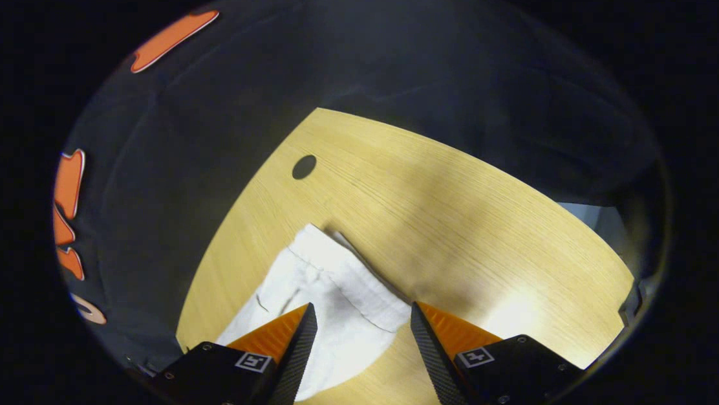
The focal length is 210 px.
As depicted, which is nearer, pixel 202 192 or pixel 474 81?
pixel 202 192

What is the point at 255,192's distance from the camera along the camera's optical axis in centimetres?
40.6

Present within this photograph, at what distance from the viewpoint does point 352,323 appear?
194 mm

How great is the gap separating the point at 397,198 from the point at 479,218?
3.98 inches

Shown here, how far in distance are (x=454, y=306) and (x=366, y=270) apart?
0.107m

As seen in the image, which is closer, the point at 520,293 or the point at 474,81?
the point at 520,293

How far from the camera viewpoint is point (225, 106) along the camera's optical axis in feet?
0.847

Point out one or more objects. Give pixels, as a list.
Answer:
- stitched band (355, 292)

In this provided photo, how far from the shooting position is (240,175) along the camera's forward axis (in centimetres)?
39.0

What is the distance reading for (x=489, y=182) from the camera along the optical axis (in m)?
0.206

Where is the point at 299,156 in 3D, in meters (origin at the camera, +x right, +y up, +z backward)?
(-0.116, 0.104, -0.385)

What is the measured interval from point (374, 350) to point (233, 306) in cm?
29.3

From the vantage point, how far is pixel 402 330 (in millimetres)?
170

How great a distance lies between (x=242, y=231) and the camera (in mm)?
370

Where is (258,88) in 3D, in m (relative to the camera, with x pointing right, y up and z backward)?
(-0.176, 0.234, -0.284)

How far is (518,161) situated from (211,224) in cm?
95.9

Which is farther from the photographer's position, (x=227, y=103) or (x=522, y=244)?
(x=227, y=103)

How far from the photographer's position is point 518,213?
0.575ft
